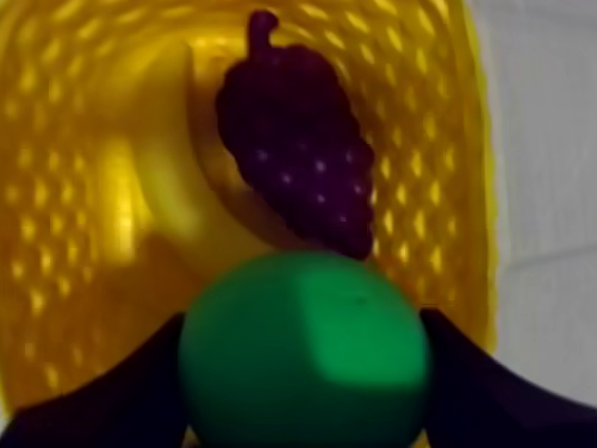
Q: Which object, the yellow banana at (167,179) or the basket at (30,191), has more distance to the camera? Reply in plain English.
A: For the yellow banana at (167,179) versus the basket at (30,191), the deeper object is the yellow banana.
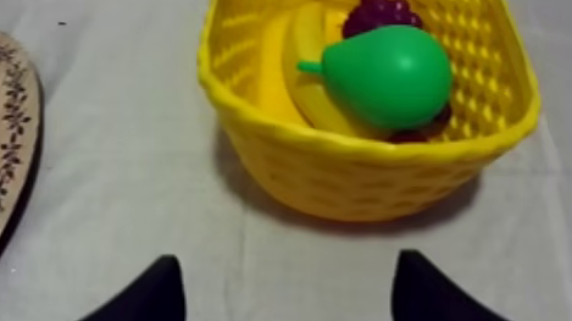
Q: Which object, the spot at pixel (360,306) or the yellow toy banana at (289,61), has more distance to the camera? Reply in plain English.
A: For the spot at pixel (360,306) versus the yellow toy banana at (289,61), the deeper object is the yellow toy banana at (289,61).
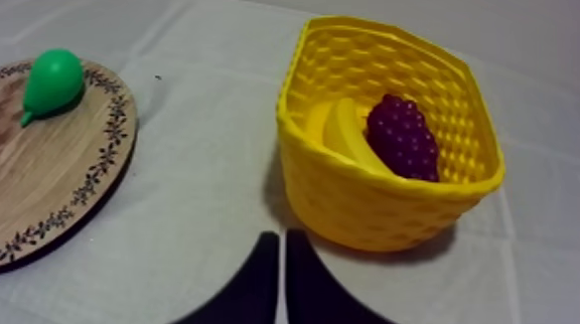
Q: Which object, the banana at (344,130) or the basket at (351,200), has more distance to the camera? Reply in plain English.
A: For the banana at (344,130) versus the basket at (351,200), the deeper object is the banana.
